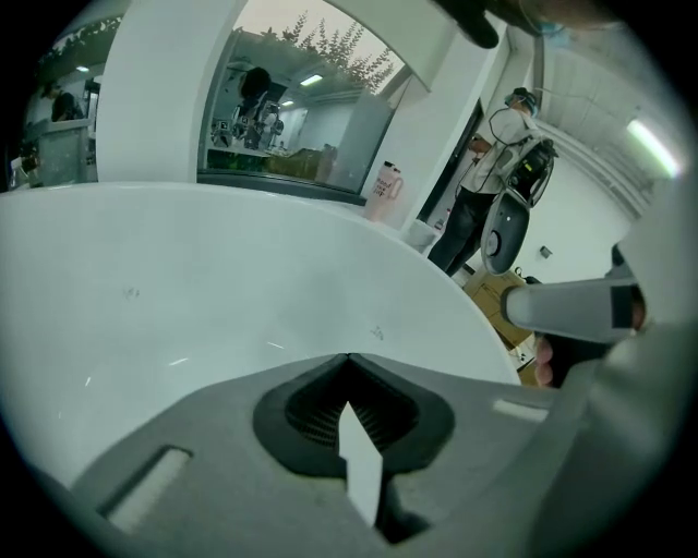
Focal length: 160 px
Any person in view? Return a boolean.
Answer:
True
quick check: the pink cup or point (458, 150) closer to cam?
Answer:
pink cup
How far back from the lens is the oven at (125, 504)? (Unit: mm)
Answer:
Not found
